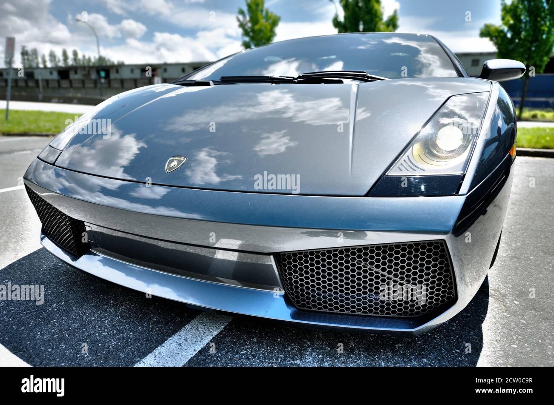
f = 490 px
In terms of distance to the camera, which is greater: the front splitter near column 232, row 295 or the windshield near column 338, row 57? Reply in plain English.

Probably the windshield.

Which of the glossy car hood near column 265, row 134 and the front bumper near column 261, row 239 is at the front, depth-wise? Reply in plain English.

Closer: the front bumper

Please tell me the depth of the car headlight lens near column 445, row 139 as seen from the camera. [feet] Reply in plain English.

About 6.0ft.

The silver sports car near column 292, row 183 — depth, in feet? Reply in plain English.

The camera is 5.8ft from the silver sports car near column 292, row 183.

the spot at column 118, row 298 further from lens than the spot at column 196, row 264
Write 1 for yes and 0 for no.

1

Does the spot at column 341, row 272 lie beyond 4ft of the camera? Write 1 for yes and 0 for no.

1

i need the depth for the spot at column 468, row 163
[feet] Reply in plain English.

The camera is 5.7ft from the spot at column 468, row 163.

